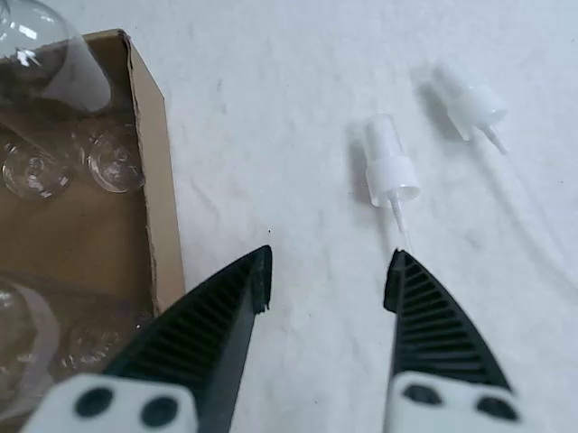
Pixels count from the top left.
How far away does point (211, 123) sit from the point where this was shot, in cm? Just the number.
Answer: 23.5
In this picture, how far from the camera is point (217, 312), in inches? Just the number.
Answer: 4.1
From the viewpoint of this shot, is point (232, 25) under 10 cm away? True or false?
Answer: false
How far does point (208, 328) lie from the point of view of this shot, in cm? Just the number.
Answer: 9.8
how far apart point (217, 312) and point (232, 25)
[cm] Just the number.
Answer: 21.3
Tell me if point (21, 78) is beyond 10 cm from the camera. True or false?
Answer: true
